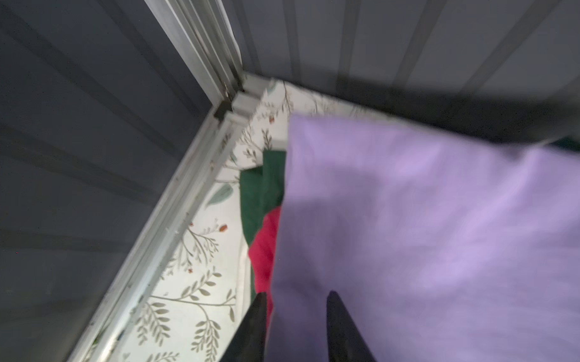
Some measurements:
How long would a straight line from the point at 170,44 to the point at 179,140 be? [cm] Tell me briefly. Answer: Going straight from the point at 170,44 to the point at 179,140 covers 10.0cm.
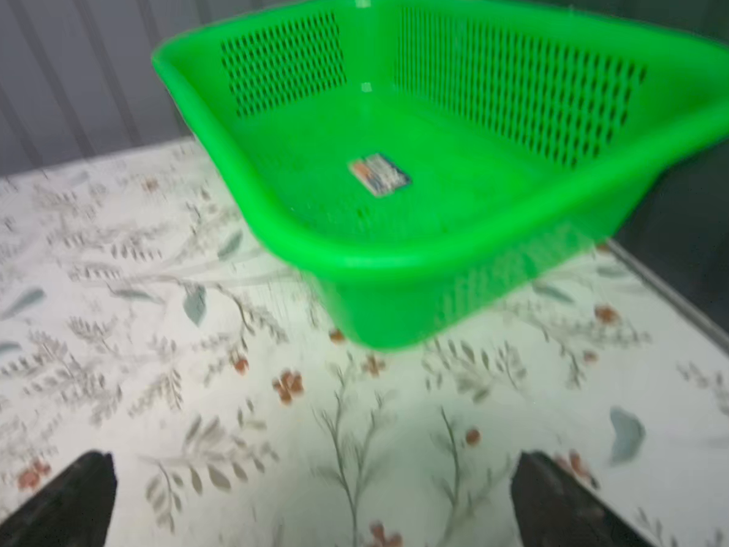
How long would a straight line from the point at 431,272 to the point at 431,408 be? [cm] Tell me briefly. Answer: Going straight from the point at 431,272 to the point at 431,408 covers 9.2cm.
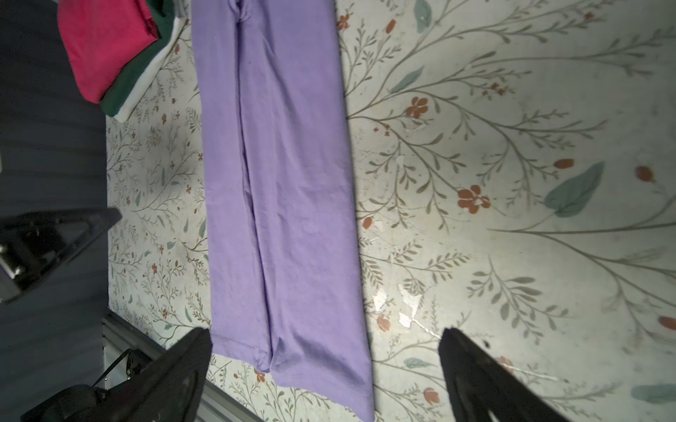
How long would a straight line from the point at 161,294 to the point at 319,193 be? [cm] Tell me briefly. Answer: Going straight from the point at 161,294 to the point at 319,193 covers 37.3cm.
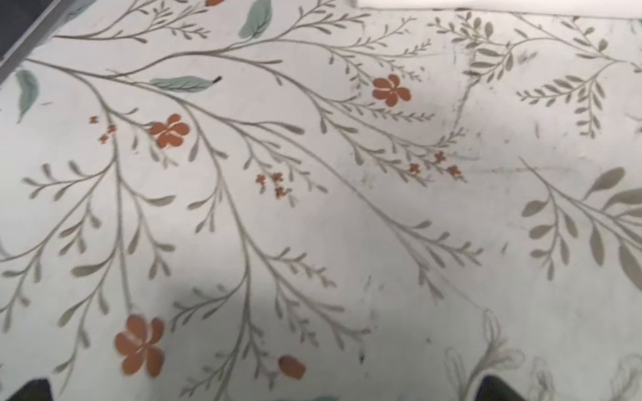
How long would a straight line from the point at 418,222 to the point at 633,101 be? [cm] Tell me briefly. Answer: Going straight from the point at 418,222 to the point at 633,101 covers 9.2cm.
